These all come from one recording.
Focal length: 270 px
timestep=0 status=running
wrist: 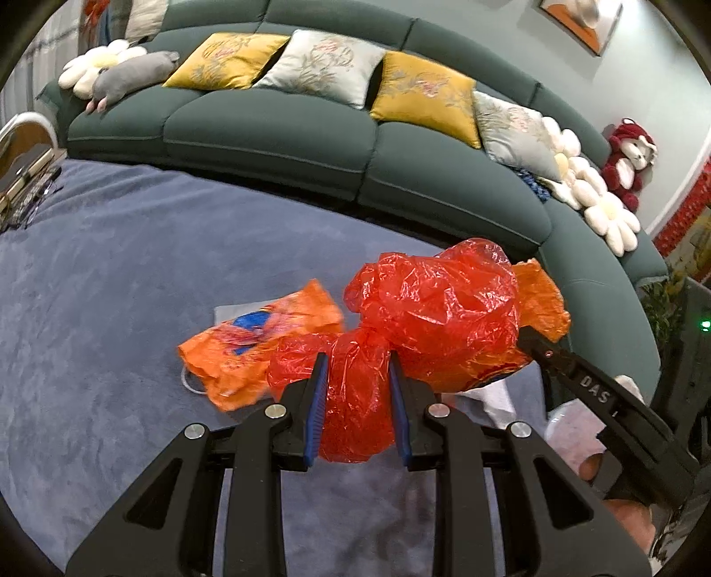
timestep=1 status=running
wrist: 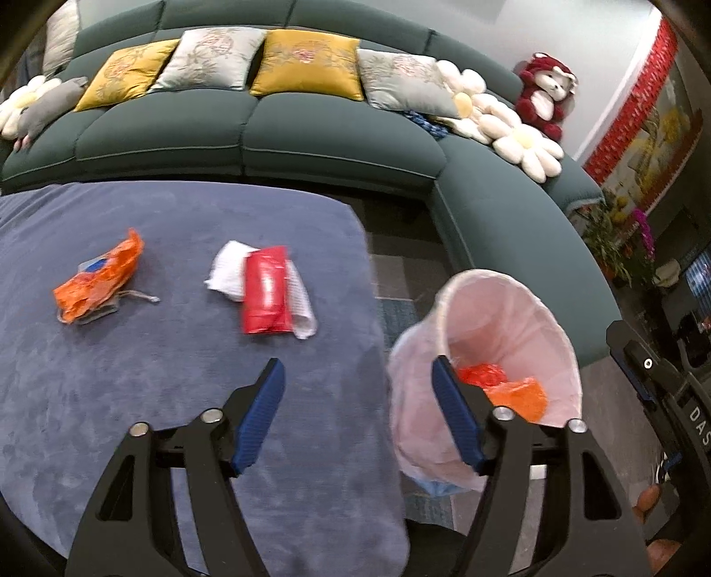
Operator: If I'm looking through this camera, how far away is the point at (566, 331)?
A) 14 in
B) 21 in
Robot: B)
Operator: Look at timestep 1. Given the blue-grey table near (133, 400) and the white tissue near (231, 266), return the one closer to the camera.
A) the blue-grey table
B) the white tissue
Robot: A)
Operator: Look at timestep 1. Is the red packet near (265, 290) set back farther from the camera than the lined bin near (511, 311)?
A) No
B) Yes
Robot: A)
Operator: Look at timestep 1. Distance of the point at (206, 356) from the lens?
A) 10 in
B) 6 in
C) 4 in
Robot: A)
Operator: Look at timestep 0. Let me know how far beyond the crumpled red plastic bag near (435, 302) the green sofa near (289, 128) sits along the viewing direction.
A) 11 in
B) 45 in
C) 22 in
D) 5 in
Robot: C)
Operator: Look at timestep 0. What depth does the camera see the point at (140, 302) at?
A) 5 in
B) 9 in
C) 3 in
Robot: B)
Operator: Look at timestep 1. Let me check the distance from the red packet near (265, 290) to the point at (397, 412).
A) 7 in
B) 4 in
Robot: A)
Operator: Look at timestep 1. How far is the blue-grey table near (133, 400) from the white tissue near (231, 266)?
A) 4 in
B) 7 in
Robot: B)
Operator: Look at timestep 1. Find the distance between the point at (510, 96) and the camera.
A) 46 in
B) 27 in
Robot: A)
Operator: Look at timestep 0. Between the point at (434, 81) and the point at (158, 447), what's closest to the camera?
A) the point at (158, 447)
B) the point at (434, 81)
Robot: A)
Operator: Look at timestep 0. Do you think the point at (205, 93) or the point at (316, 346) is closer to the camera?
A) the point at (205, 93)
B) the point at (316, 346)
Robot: B)
